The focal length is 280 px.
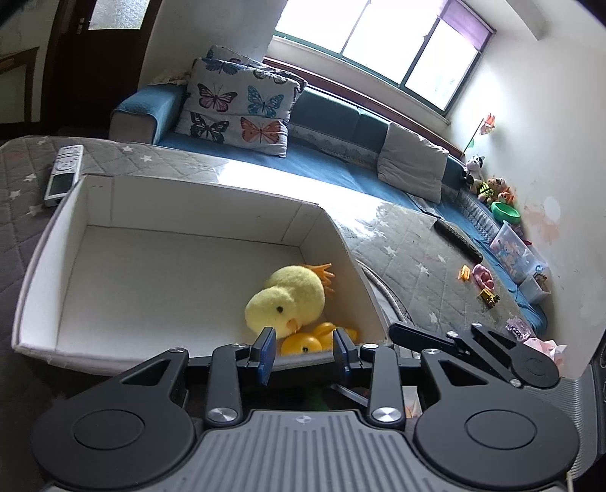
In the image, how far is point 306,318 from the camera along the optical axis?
0.232 m

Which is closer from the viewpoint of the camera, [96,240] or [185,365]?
[185,365]

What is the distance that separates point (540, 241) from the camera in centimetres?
153.0

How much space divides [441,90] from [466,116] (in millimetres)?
385

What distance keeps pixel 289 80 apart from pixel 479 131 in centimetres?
183.4

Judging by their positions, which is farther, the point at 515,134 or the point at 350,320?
the point at 515,134

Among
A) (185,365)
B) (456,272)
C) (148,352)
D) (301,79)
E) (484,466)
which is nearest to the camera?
(484,466)

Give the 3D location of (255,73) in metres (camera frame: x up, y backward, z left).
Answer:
(0.985, -1.179, 0.255)

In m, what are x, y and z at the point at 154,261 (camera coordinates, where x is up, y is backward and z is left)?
(0.005, -0.246, 0.147)

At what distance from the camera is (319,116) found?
1.574 meters

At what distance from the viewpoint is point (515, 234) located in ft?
5.075

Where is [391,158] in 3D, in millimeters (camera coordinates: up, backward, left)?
(750, -1782, -590)

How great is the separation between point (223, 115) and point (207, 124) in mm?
93

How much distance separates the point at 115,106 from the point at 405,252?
6.573 feet

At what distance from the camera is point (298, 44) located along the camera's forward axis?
1.708 m

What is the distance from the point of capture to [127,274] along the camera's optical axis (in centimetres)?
22.2

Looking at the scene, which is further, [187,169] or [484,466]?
[187,169]

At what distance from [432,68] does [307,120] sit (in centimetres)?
170.3

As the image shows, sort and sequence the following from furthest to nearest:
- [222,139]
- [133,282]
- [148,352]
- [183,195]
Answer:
[222,139]
[183,195]
[133,282]
[148,352]

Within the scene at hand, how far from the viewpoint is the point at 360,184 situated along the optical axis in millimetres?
1528

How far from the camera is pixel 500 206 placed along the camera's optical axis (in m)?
1.784

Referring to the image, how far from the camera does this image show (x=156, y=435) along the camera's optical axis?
0.049 m

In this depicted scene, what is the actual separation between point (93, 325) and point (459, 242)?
71.2 cm
